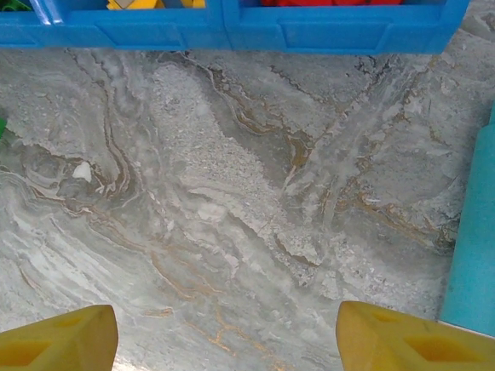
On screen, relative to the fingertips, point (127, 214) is higher.
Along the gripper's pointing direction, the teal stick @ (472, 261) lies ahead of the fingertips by 9.3 cm.
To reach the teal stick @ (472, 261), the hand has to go right.
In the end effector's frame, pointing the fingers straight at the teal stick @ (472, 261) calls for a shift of 15.0 cm to the right and 5.1 cm down.
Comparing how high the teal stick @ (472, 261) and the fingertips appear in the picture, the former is higher.
